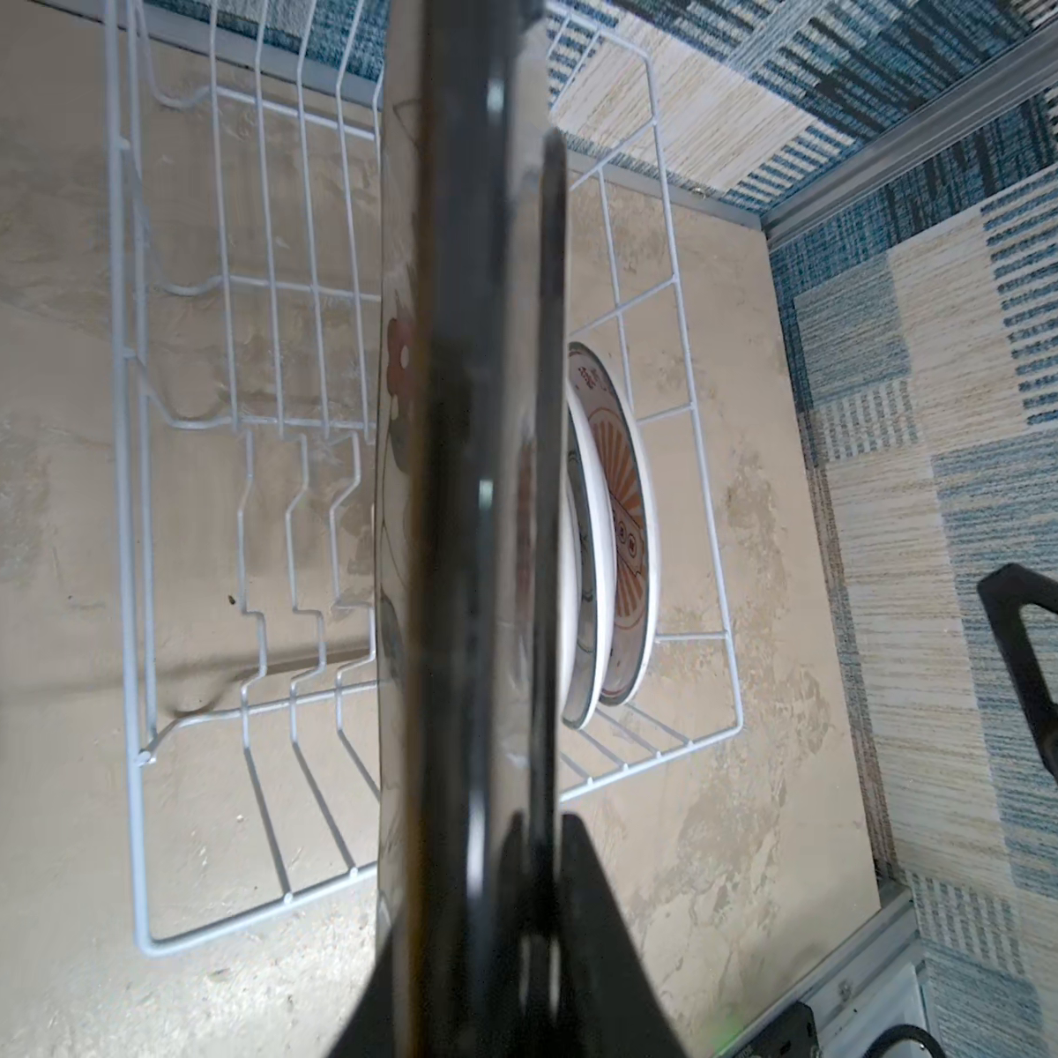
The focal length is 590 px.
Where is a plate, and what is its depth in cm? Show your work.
Position in the image: (613, 424)
Edges: (604, 365), (636, 691)
Apparent size = √((636 - 604)² + (691 - 365)²) = 328 px
True size ≈ 14.7 cm
Depth = focal length × true size / apparent size = 590 × 14.7 / 328 = 26.4 cm
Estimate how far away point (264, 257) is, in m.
0.375
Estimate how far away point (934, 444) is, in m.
0.612
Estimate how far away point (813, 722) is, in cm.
60.5
